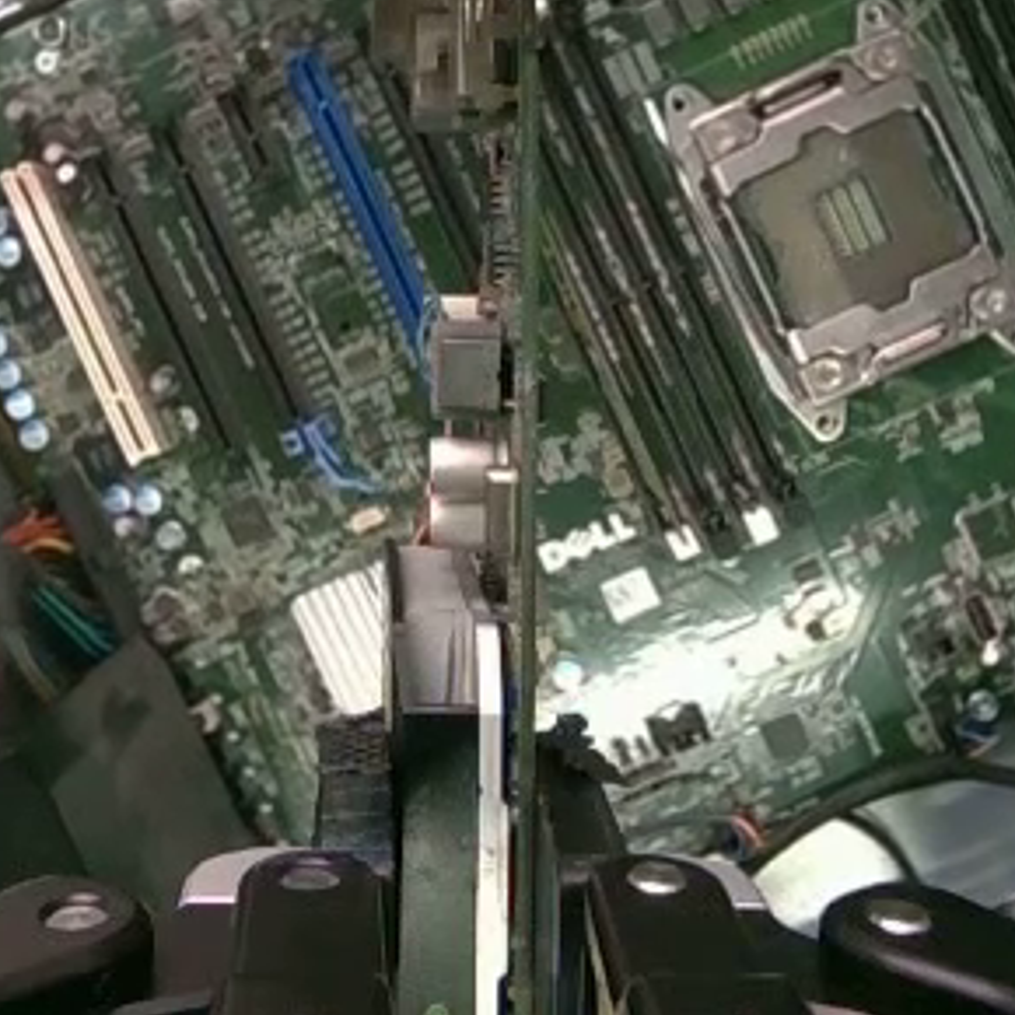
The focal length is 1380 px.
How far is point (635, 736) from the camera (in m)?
0.374
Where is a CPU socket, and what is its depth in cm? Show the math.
Pixel: (859, 243)
Edge pixels: (790, 77), (917, 362)
Size in pixels = √((917 - 790)² + (362 - 77)²) = 312 px
Real size ≈ 8.2 cm
Distance from the camera = focal length · real size / size in pixels = 1380 · 8.2 / 312 = 36.3 cm
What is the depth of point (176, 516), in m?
0.379
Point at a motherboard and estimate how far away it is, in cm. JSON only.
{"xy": [929, 418], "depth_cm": 36.7}
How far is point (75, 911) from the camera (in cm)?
10.1
